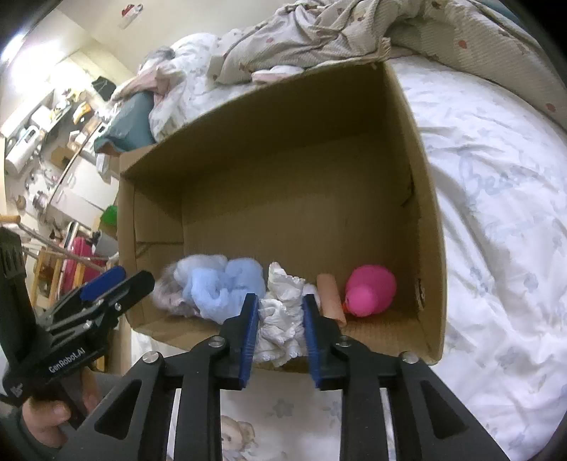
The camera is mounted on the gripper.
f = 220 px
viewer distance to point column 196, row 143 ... 17.5 cm
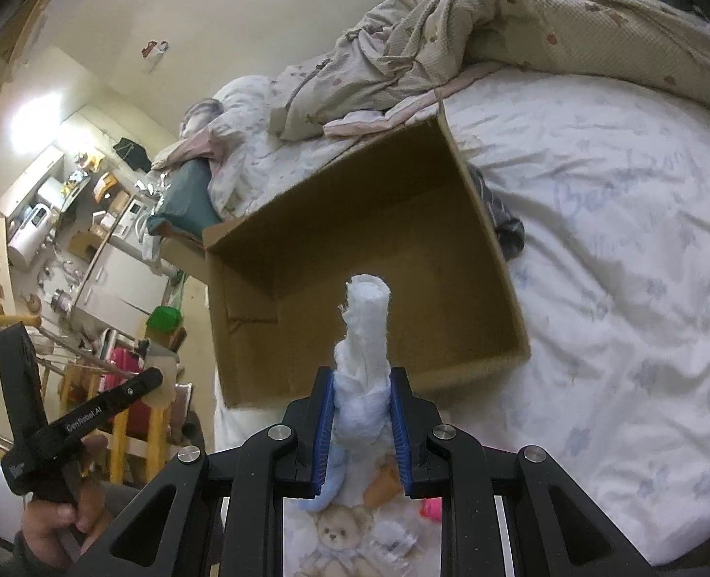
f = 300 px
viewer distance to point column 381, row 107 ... 61.4 cm
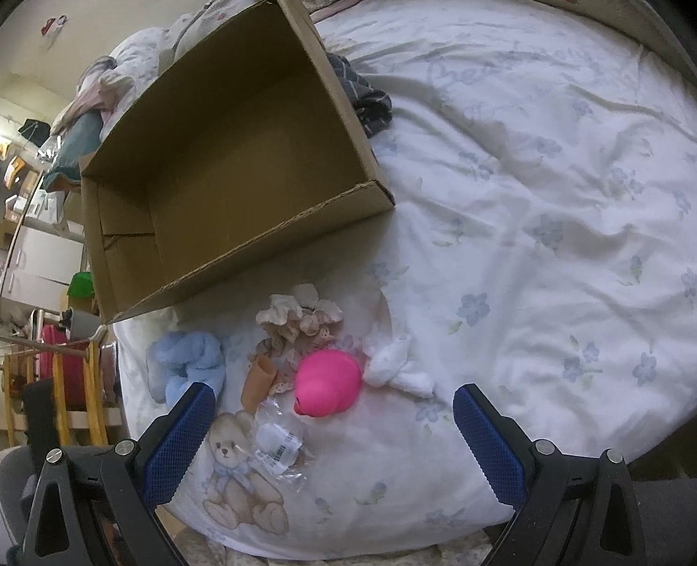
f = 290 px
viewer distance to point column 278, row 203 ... 25.2 cm
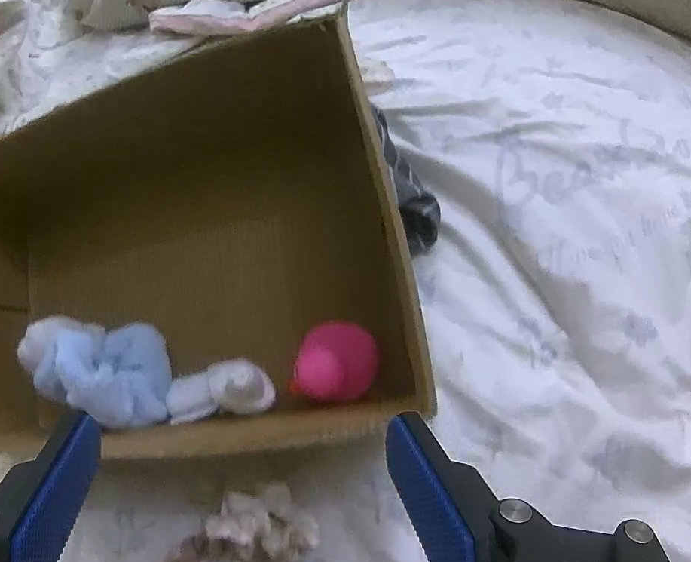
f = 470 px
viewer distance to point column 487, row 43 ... 41.4 cm
